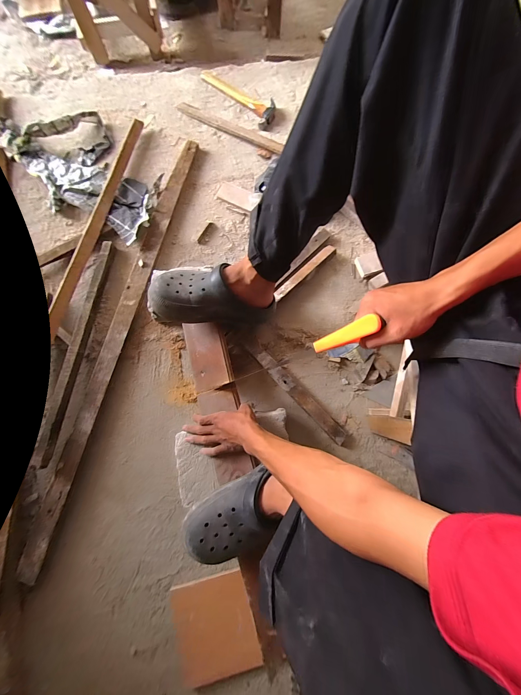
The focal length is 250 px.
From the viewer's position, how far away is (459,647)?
0.497 ft

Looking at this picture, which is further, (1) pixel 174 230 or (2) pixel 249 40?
(2) pixel 249 40

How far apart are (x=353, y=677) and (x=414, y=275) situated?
0.41m

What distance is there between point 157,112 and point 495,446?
3.715ft

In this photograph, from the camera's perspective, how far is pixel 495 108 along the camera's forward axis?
268 mm

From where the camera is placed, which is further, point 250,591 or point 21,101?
point 21,101

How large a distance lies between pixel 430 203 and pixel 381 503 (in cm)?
33.8

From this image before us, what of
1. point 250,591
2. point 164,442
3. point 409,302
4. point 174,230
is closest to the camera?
point 409,302

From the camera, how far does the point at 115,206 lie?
703 mm

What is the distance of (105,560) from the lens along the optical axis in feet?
1.84

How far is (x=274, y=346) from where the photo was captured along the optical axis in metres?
0.66

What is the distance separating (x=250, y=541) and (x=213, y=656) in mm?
308

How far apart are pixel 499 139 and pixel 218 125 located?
78.1cm

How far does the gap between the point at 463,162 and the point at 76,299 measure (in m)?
0.82

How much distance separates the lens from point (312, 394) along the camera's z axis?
0.64 metres

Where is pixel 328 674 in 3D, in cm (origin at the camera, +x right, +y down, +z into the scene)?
(5.6, 27.0, 21.0)

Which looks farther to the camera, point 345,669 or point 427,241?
point 427,241

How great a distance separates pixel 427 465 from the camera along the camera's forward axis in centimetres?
29.0

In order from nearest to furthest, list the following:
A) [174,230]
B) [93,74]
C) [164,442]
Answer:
[164,442], [174,230], [93,74]

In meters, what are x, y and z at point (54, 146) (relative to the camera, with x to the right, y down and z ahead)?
(-0.619, -0.604, 0.764)

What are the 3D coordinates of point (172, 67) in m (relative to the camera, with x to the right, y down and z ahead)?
(-0.297, -0.941, 0.854)

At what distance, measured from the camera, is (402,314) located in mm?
297

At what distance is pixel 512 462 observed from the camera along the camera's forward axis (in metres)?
0.23
